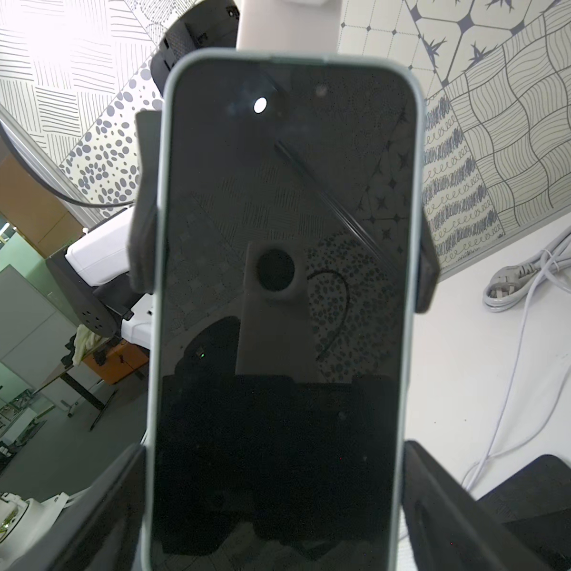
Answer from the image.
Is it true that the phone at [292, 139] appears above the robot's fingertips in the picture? yes
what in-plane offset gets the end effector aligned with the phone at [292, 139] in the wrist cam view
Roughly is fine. 0 centimetres right, then 8 centimetres up
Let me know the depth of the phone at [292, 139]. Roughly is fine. 8 centimetres
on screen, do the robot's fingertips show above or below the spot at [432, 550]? above
